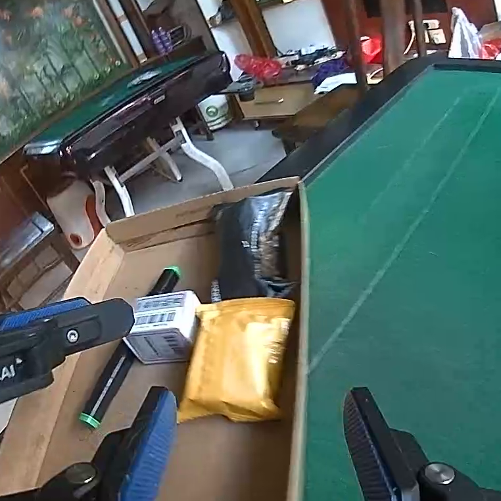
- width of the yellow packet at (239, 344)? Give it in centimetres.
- Approximately 5.1 cm.
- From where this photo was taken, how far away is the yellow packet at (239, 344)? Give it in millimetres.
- It's about 226 mm away.
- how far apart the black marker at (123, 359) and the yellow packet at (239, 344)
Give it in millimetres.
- It comes to 102 mm.
